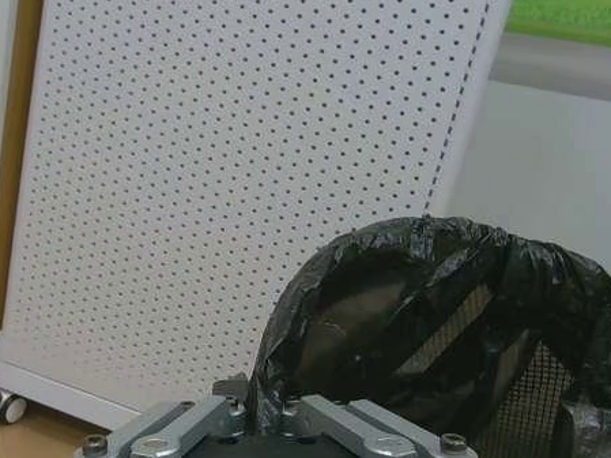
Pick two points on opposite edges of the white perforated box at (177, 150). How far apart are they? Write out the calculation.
True size ≈ 53.4 cm
Endpoints: (29, 130), (448, 187)
Size in pixels = sqrt((448 - 29)^2 + (187 - 130)^2) = 423 px
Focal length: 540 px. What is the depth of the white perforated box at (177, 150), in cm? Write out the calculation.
Depth = focal length * true size / size in pixels = 540 * 53.4 / 423 = 68.2 cm
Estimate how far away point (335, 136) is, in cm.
60.9
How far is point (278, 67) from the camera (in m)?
0.613
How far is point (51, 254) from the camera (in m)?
0.744
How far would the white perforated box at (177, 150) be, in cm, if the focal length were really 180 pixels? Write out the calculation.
Depth = focal length * true size / size in pixels = 180 * 53.4 / 423 = 22.7 cm
